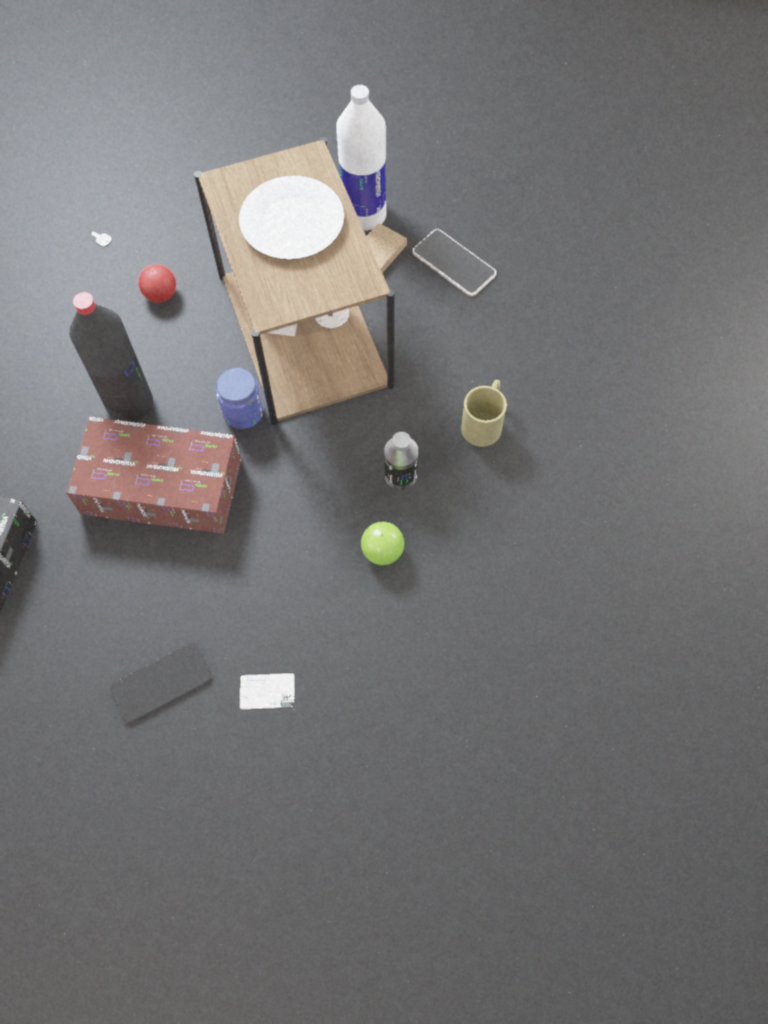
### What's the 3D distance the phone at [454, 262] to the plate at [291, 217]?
Between the phone at [454, 262] and the plate at [291, 217], the distance is 0.42 meters.

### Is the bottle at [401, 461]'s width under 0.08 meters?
yes

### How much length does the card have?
Along its longest axis, the card measures 0.08 meters.

